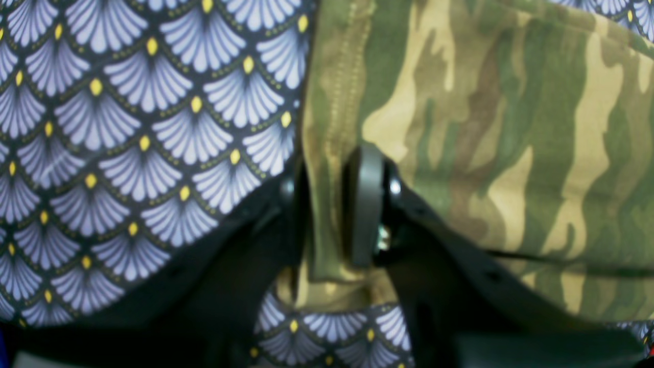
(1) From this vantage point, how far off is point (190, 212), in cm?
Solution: 13.0 centimeters
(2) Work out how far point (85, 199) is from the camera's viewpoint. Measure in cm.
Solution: 12.6 centimeters
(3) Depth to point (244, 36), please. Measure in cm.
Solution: 11.8 centimeters
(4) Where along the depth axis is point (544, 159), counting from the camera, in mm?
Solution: 127 millimeters
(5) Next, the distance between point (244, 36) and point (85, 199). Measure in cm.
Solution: 10.3 centimeters
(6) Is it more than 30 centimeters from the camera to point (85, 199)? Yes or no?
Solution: no
